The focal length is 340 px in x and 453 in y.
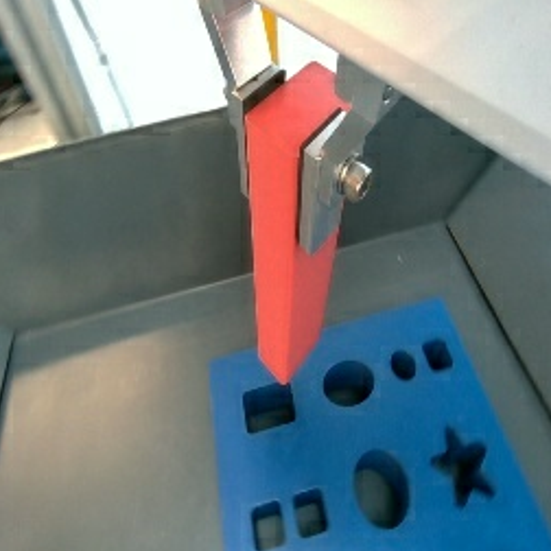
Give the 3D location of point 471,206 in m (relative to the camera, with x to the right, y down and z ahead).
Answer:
(0.232, -0.061, 0.407)

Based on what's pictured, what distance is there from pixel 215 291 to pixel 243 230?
0.065m

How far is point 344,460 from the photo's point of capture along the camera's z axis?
0.876ft

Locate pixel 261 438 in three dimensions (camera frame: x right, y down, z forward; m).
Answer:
(-0.012, 0.099, 0.277)

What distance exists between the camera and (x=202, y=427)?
0.331 metres

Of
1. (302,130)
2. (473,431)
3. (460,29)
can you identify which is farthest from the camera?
(473,431)

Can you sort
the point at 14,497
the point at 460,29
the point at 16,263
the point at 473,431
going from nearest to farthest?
1. the point at 460,29
2. the point at 473,431
3. the point at 14,497
4. the point at 16,263

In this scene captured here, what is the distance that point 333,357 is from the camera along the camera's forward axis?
307mm

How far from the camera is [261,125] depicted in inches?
4.58

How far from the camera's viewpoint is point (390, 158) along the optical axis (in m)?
0.379

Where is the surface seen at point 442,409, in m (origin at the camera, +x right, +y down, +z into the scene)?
(0.138, 0.083, 0.282)

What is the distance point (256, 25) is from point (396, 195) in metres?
0.327

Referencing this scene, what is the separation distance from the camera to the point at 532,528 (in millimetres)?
243

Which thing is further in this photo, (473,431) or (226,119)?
(226,119)

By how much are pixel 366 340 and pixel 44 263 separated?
32.8 cm

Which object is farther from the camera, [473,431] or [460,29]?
[473,431]

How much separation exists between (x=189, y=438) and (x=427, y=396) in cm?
21.9

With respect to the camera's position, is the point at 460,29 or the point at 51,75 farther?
the point at 51,75

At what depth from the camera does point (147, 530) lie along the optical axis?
0.958 feet

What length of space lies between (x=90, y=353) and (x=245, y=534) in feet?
0.767

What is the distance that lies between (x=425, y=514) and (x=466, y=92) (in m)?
0.251

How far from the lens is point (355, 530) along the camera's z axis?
0.245 meters

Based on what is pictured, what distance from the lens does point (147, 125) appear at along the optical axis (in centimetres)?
32.1
